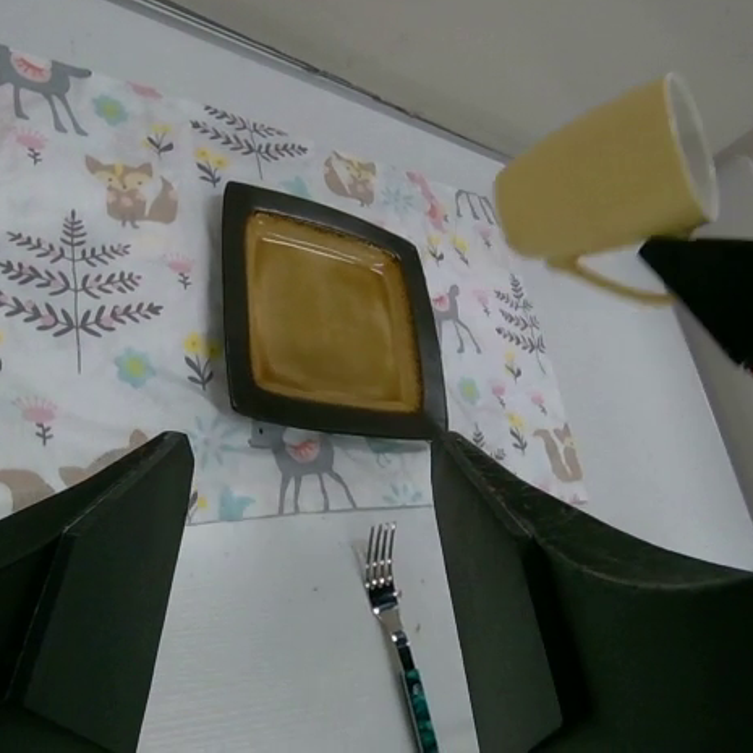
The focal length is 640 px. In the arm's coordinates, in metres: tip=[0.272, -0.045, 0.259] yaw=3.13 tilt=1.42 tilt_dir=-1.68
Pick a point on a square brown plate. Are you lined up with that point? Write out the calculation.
Square brown plate: pixel (327, 319)
Spot straight below the gripper: (74, 600)
Gap right in the picture ~ 0.154 m
Gap up in the picture ~ 0.227 m
Picture right, in the arm's axes = (cos(yaw), sin(yaw)) = (cos(3.13), sin(3.13)) = (-1.000, 0.012)
Picture up, in the arm's axes = (-sin(yaw), cos(yaw)) = (-0.012, -1.000)
Move = gap right * picture right + gap up * picture up = 0.154 * (-1.000, 0.012) + 0.227 * (-0.012, -1.000) = (-0.157, -0.225) m
Goal = tip + move = (0.272, -0.045) + (-0.157, -0.225) = (0.115, -0.270) m
Length of the move = sqrt((-0.157)**2 + (-0.225)**2) = 0.274 m
Lined up (within 0.02 m)? 0.274 >= 0.02, so no
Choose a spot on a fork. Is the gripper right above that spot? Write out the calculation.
Fork: pixel (412, 689)
Spot straight below the gripper: (74, 600)
Gap right in the picture ~ 0.222 m
Gap up in the picture ~ -0.039 m
Picture right, in the arm's axes = (cos(yaw), sin(yaw)) = (cos(3.13), sin(3.13)) = (-1.000, 0.012)
Picture up, in the arm's axes = (-sin(yaw), cos(yaw)) = (-0.012, -1.000)
Move = gap right * picture right + gap up * picture up = 0.222 * (-1.000, 0.012) + (-0.039) * (-0.012, -1.000) = (-0.222, 0.042) m
Goal = tip + move = (0.272, -0.045) + (-0.222, 0.042) = (0.050, -0.003) m
Length of the move = sqrt((-0.222)**2 + 0.042**2) = 0.226 m
Lined up (within 0.02 m)? 0.226 >= 0.02, so no
